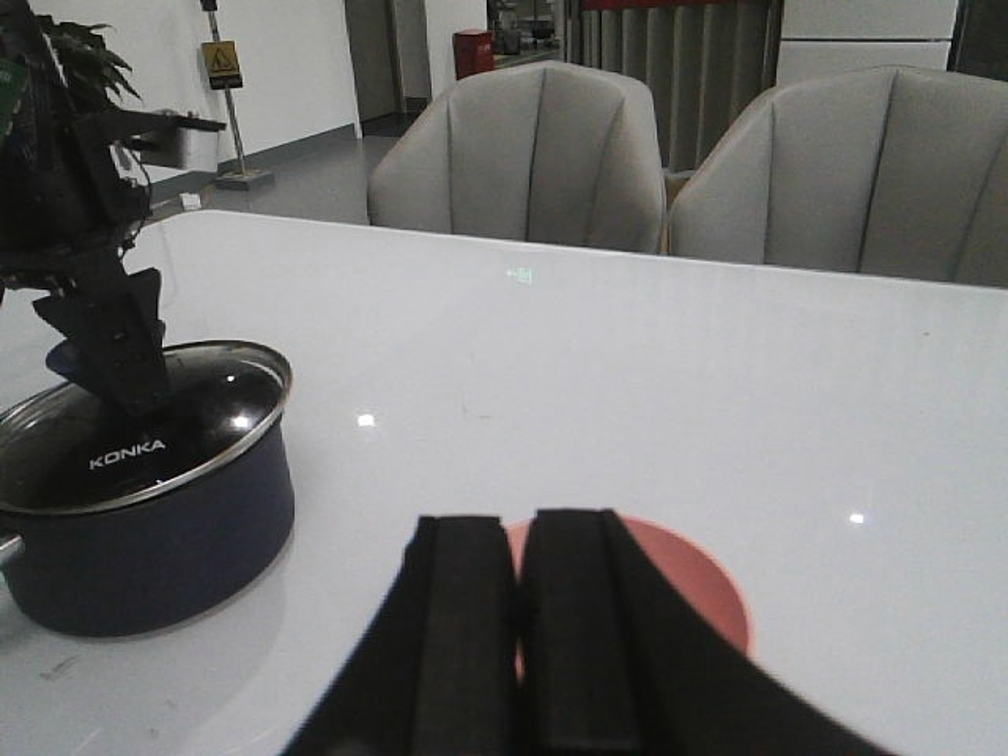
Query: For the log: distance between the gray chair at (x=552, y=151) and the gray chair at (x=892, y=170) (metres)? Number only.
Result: 0.485
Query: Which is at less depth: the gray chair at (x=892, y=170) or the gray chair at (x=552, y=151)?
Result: gray chair at (x=892, y=170)
